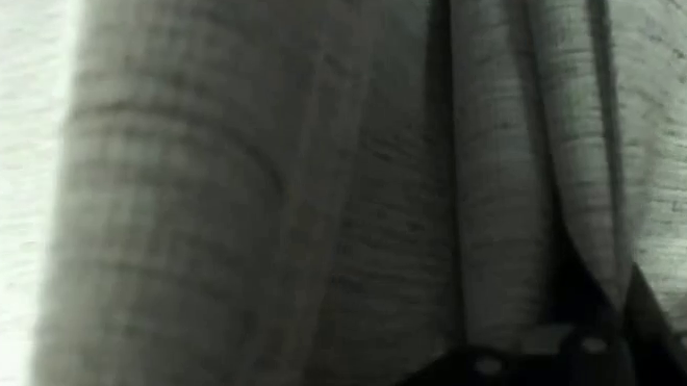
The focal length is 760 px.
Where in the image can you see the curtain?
[203, 202]

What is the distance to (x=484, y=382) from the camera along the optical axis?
113mm

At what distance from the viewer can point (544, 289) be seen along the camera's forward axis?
0.140 meters

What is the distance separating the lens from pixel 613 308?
0.135 meters

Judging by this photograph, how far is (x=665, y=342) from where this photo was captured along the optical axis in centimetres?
12.2
